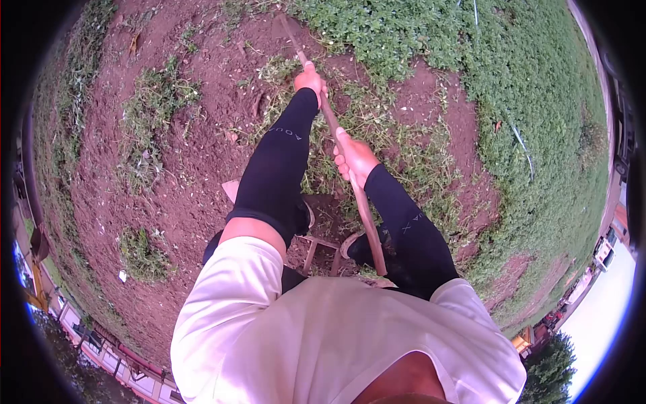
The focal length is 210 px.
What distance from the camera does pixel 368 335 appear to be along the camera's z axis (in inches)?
7.00

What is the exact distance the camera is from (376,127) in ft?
2.05

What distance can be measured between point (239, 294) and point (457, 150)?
88.7 centimetres

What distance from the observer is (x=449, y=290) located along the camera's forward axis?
0.841ft

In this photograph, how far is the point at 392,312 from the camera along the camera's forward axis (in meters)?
0.23

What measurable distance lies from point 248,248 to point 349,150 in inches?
10.43

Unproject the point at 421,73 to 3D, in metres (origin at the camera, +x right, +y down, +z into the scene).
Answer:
(0.335, -0.453, 0.583)

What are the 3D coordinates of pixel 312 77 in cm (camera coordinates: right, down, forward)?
(-3.3, -26.4, 38.9)

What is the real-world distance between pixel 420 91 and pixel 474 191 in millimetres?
556

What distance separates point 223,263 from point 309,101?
33.4 cm

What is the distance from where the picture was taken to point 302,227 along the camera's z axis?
66.2cm

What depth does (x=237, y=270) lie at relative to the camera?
0.559 ft

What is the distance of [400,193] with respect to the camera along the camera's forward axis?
0.35 m

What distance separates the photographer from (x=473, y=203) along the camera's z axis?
839 millimetres

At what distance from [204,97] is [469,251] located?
152.8 centimetres

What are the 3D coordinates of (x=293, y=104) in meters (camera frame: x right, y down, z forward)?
(-0.065, -0.180, 0.355)

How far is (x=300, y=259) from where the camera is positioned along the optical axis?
0.86 m

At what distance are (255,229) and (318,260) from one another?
0.70 m
